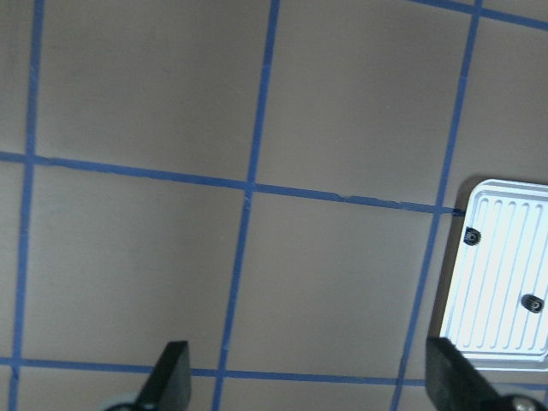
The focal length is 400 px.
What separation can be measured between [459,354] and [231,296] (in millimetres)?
378

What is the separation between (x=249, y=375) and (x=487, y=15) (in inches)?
20.67

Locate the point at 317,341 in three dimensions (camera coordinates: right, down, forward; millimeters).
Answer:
(53, 174, 511)

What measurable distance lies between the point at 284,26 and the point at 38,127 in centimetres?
28.7

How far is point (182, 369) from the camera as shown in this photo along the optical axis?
135 millimetres

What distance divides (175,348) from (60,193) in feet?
1.21

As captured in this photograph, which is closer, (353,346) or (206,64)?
(206,64)

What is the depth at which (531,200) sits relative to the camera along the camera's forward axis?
514mm

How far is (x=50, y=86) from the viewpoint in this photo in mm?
418

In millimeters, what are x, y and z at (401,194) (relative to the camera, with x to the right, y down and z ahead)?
(155, -13, 491)

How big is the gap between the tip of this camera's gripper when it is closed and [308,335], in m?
0.37

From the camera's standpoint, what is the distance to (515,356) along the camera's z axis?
1.821 ft

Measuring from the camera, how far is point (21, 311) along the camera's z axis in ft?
1.49

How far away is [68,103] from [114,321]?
25.3 cm

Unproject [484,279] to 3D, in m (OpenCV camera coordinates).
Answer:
(0.276, 0.098, 0.526)

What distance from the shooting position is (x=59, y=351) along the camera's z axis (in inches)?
18.49

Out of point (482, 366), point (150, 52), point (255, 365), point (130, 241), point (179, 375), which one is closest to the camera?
point (179, 375)

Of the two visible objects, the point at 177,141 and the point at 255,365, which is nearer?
the point at 177,141

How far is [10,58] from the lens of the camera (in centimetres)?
40.9

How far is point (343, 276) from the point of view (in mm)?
500

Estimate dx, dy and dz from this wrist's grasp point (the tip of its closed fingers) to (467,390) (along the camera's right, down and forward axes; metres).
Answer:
(0.043, -0.005, -0.047)

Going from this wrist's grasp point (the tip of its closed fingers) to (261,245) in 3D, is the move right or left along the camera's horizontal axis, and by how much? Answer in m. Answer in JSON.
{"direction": "left", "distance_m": 0.029}

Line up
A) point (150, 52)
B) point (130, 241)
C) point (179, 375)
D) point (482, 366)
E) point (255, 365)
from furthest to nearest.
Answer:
1. point (482, 366)
2. point (255, 365)
3. point (130, 241)
4. point (150, 52)
5. point (179, 375)

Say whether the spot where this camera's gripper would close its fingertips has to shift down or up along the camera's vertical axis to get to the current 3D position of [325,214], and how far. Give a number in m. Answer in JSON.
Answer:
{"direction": "up", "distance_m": 0.047}

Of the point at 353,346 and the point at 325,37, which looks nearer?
the point at 325,37

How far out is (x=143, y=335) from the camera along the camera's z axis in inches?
18.89

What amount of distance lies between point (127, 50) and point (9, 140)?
0.519 feet
